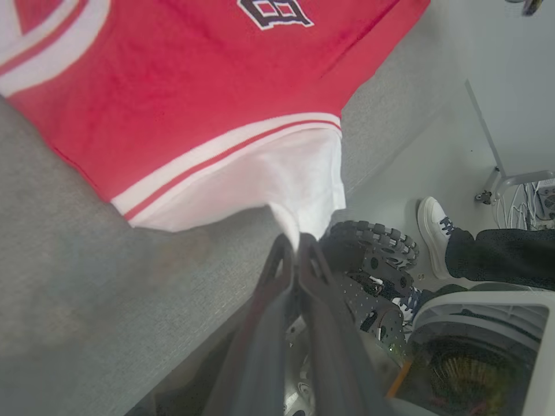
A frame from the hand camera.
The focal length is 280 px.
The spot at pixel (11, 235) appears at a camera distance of 132 mm.
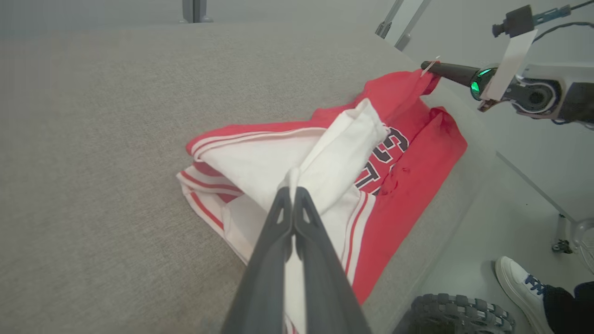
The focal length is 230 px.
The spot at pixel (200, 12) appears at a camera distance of 587 mm.
